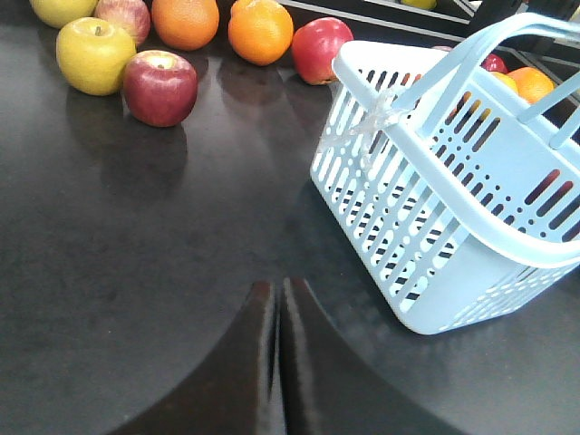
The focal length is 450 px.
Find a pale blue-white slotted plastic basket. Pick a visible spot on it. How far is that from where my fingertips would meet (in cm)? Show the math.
Where the fingertips would meet: at (281, 309), depth ≈ 12.0 cm
Pale blue-white slotted plastic basket: at (436, 245), depth ≈ 33.3 cm
Ahead = object depth − fingertip depth = 33.3 − 12.0 = 21.3 cm
Right of the fingertips ≈ 11.5 cm
Down from the fingertips ≈ 0.5 cm
Straight-line distance = √(ahead² + right² + down²) = √(21.3² + 11.5² + 0.5²) = 24.2 cm
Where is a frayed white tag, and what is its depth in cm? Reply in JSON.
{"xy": [362, 127], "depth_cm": 35.5}
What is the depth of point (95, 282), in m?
0.346
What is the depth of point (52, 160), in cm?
42.6
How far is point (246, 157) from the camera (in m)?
0.521
